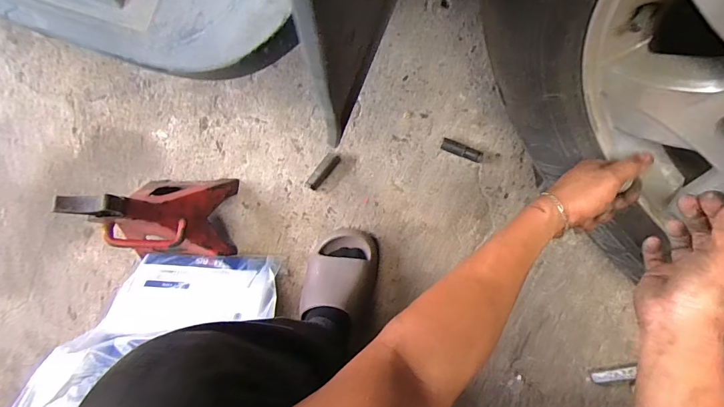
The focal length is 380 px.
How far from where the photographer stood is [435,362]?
1.094ft

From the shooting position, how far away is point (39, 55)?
0.89 metres

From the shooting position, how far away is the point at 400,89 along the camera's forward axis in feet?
2.40

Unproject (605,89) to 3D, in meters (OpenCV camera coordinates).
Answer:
(0.260, -0.122, 0.409)

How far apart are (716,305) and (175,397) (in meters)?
0.42

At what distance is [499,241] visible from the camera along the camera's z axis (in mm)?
401

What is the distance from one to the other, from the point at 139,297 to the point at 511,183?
0.67 m

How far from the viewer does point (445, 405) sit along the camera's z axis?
0.34 m

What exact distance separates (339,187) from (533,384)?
48.6cm

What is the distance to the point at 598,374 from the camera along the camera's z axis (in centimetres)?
62.3

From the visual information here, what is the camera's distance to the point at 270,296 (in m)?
0.62

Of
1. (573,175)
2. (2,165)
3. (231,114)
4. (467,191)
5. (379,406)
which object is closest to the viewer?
(379,406)

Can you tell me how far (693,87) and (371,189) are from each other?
488 millimetres

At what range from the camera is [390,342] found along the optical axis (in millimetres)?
329

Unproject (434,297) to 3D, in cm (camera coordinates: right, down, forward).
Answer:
(6.8, 8.8, 35.8)

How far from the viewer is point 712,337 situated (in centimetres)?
32.0

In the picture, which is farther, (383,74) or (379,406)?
(383,74)

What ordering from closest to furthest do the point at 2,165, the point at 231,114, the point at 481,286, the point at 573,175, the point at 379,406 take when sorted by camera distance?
1. the point at 379,406
2. the point at 481,286
3. the point at 573,175
4. the point at 231,114
5. the point at 2,165

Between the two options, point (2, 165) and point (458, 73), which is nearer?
point (458, 73)

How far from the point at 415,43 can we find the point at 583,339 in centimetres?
61.7

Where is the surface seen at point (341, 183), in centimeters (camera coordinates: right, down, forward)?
(-3.9, -3.9, 73.2)

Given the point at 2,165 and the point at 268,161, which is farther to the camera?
the point at 2,165

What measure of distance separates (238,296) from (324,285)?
14.4 centimetres
